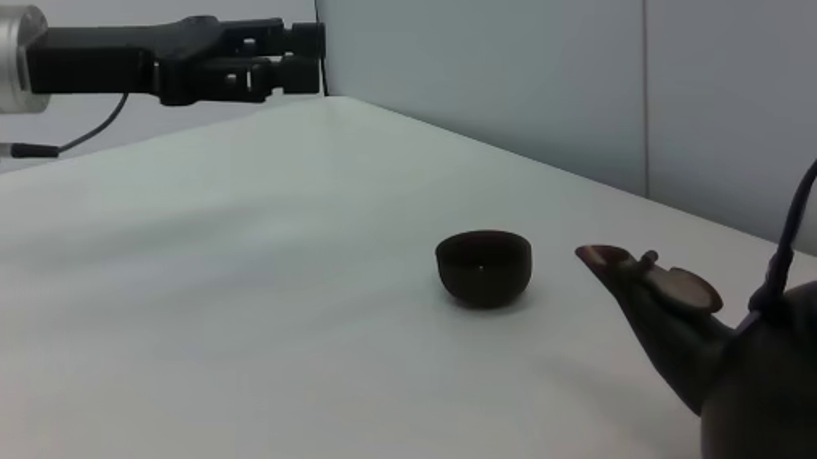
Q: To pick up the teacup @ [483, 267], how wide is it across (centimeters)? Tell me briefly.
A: The teacup @ [483, 267]: about 4.9 centimeters.
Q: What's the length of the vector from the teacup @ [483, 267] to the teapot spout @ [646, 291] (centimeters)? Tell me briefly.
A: Just about 17.1 centimeters.
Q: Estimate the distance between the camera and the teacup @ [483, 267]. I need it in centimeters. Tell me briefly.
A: About 50.9 centimeters from the camera.
